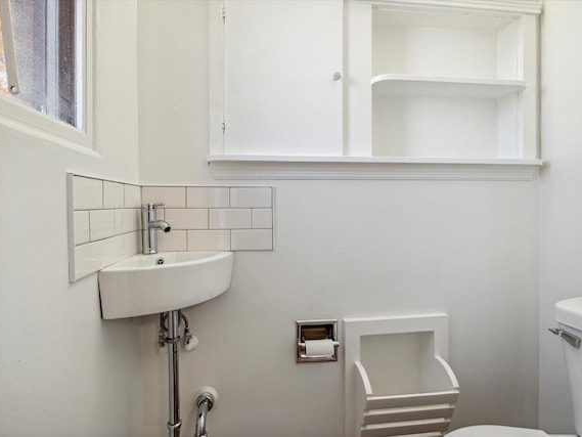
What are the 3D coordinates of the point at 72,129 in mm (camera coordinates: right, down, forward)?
(-554, -225, 789)

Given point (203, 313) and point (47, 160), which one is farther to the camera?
point (203, 313)

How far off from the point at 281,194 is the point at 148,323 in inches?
28.3

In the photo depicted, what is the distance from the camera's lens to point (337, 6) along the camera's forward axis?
1.27m

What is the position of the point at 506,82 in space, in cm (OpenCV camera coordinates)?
(92, -58, 135)

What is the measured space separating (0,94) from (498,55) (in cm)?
185

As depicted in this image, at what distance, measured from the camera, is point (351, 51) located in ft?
4.26

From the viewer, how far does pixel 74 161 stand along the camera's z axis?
2.47 feet

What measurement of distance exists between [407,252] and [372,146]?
1.62 feet

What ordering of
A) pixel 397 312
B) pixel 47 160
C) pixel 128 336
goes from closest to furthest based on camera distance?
1. pixel 47 160
2. pixel 128 336
3. pixel 397 312

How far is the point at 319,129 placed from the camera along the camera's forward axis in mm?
1280

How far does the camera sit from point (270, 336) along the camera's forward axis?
1.27 meters

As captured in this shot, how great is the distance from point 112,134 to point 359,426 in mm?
1389

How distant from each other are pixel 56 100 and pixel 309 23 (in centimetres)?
95

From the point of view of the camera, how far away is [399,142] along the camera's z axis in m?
1.44

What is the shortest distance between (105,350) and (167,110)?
0.87 m

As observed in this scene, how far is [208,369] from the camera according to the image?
123cm

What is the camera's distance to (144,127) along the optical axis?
1.21 meters

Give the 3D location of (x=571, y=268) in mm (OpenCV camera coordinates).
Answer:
(1129, 202, 1272)

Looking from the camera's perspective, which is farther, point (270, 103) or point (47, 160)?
point (270, 103)

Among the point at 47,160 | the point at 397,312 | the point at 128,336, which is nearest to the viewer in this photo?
the point at 47,160

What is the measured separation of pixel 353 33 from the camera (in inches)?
51.2

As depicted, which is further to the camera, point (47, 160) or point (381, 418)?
point (381, 418)
